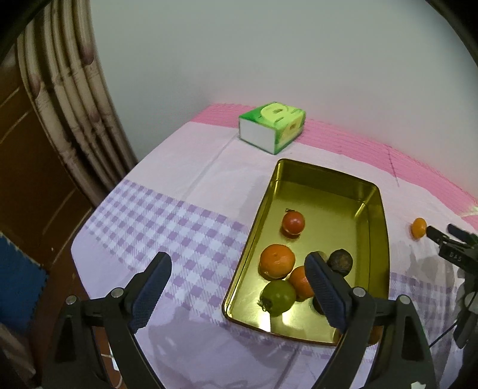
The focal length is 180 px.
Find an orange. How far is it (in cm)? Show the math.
Location: (277, 258)
Opposite edges: (259, 258), (294, 264)
Span in the image = √((294 - 259)² + (264 - 258)²) = 36 px
Real span ≈ 3.9 cm
Depth = focal length × real span / span in the image = 180 × 3.9 / 36 = 19.5 cm
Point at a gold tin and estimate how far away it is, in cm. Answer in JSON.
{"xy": [341, 207], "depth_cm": 26.5}
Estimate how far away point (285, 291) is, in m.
0.167
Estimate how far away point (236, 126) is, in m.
0.439
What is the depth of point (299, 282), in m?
0.173
